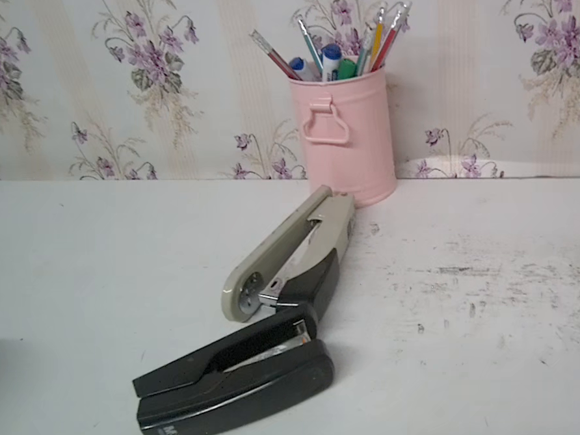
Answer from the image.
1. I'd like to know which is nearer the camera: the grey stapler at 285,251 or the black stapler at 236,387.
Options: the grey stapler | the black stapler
the black stapler
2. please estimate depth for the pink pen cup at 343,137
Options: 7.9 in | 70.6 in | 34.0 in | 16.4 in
16.4 in
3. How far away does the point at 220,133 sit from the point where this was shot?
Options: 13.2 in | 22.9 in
22.9 in
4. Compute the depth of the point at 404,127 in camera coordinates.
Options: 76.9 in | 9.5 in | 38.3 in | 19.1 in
19.1 in
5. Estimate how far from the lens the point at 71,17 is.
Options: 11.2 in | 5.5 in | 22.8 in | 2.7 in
22.8 in
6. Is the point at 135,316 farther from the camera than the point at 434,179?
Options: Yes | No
No
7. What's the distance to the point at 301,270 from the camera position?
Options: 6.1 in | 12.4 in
12.4 in
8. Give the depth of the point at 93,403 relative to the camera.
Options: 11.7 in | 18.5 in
11.7 in
